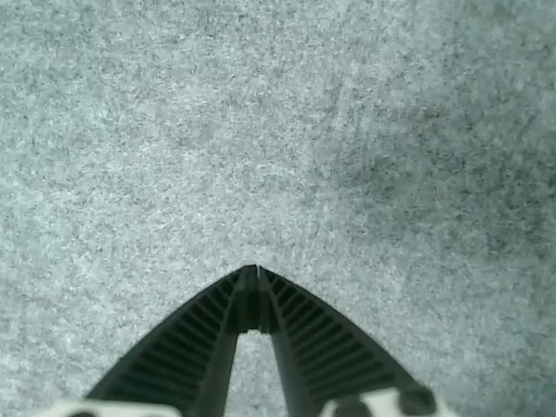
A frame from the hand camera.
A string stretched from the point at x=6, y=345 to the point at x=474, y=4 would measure 27.6 cm.
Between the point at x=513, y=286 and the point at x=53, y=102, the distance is 23.0 cm.
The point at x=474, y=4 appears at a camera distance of 17.2 cm.
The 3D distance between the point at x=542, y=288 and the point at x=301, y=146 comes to 12.3 cm.
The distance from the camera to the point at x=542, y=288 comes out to 18.3 cm.
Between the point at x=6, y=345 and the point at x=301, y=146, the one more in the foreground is the point at x=301, y=146.
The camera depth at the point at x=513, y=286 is 18.5 cm.
